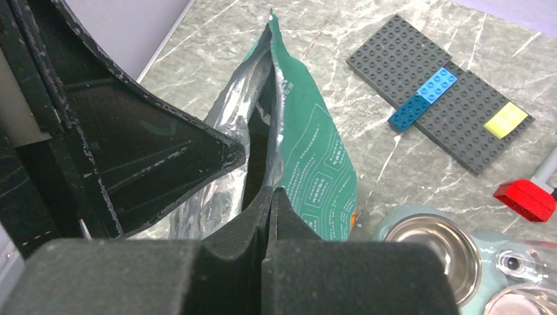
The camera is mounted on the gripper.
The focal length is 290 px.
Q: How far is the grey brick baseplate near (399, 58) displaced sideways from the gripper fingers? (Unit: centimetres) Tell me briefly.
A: 20.8 cm to the right, more or less.
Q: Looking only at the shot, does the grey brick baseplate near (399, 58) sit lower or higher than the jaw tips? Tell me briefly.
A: In the shot, the grey brick baseplate near (399, 58) appears higher than the jaw tips.
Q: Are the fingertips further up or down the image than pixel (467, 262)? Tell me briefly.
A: The fingertips are further up in the image.
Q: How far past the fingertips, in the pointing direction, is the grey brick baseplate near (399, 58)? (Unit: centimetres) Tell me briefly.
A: Around 37.0 cm to go.
